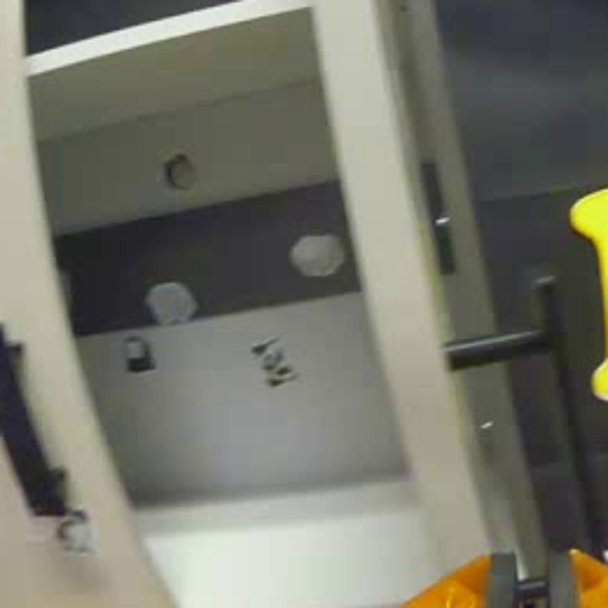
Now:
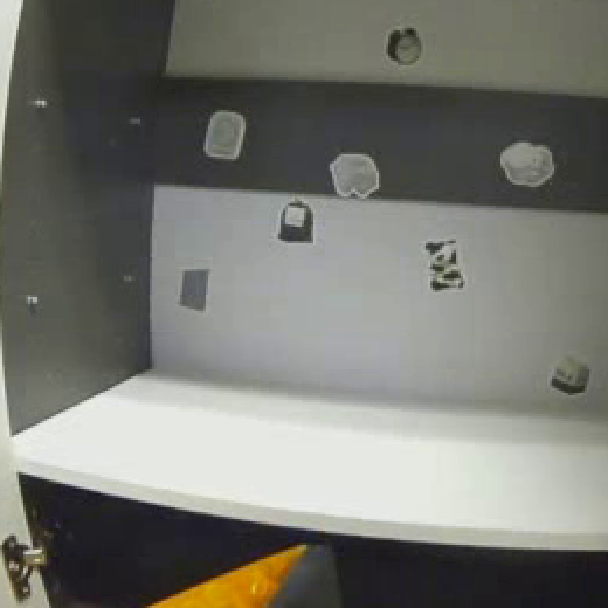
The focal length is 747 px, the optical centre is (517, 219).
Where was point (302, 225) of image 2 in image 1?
[143, 356]
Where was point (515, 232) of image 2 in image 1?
[327, 319]
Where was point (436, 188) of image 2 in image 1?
[244, 297]
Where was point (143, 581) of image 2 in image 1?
out of view
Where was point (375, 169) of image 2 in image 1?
[186, 293]
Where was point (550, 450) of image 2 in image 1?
[406, 517]
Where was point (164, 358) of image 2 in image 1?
hidden
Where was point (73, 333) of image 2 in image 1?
out of view
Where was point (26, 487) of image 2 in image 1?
out of view
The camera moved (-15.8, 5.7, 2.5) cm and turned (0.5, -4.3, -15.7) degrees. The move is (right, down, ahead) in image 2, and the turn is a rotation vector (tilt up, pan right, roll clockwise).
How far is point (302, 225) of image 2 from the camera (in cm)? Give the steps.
Match in image 1: (143, 356)
Lens distortion: too large to triangulate
Depth ≈ 70.3 cm
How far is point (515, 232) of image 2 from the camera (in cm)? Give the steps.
Match in image 1: (327, 319)
Lens distortion: too large to triangulate
Depth ≈ 70.4 cm
